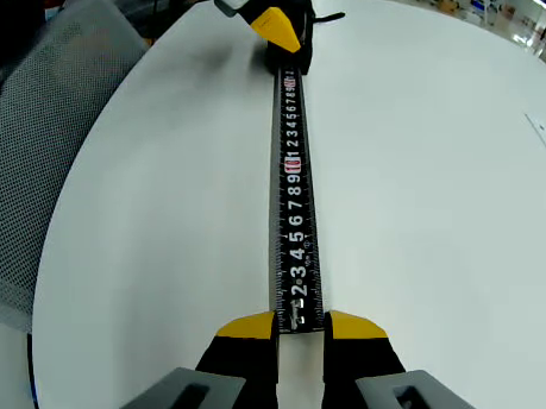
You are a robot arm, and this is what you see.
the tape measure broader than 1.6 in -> no
